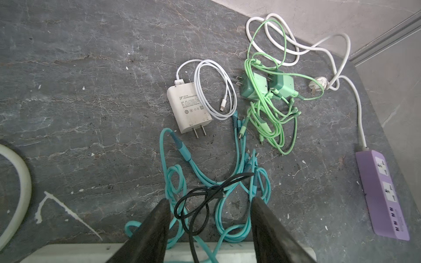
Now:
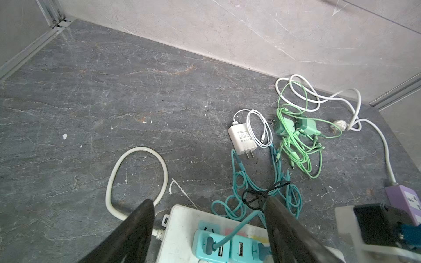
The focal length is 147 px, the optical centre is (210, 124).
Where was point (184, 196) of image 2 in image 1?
[72, 221]
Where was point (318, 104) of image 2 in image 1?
[297, 56]
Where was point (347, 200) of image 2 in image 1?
[319, 174]
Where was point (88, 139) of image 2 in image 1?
out of view
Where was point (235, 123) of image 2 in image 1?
[178, 82]
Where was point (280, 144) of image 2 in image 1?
[246, 112]
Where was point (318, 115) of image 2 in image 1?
[296, 71]
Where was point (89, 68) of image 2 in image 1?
out of view
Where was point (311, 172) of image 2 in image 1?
[283, 146]
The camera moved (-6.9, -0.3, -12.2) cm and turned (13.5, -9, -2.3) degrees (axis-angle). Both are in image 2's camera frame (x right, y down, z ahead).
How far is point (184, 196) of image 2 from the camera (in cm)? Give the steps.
Match in image 1: (72, 221)
Lens distortion: small, but non-square pixels can throw off triangulation
Estimated depth ~ 26.0 cm
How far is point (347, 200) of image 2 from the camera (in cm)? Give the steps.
Match in image 1: (319, 174)
Lens distortion: small, but non-square pixels can throw off triangulation
Estimated depth ~ 34.3 cm
